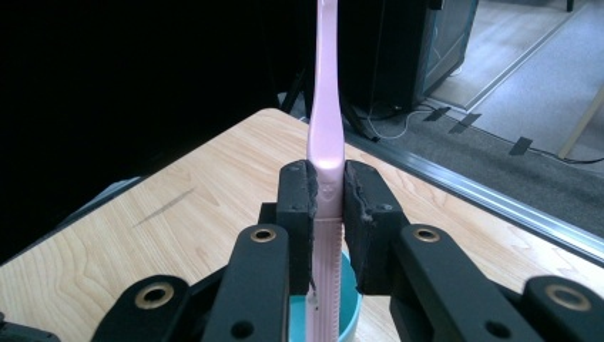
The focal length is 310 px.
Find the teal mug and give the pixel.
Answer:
(351, 302)

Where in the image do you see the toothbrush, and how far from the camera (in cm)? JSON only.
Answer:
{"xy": [326, 107], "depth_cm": 9.1}

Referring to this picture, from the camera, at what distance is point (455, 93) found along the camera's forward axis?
1659 mm

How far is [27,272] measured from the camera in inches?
13.90

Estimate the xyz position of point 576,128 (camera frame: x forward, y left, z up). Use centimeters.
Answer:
(118.0, -105.5, 16.0)

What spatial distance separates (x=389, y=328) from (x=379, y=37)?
1204 millimetres

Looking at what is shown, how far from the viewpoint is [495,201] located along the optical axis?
1.133 meters

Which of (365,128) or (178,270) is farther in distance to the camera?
(365,128)

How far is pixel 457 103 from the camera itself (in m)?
1.594

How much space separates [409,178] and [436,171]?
97.3cm

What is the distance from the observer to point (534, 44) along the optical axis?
197.1 cm

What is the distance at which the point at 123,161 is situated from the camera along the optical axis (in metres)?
0.879

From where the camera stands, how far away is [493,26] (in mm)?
2230

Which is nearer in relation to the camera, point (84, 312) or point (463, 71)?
point (84, 312)

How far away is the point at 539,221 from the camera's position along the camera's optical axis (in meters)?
1.056

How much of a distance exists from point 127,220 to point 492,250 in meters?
0.425

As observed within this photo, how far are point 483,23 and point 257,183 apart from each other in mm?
2579

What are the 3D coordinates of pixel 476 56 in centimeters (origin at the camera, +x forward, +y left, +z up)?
(193.4, -110.1, 71.9)

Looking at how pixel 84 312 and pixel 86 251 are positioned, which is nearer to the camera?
pixel 84 312
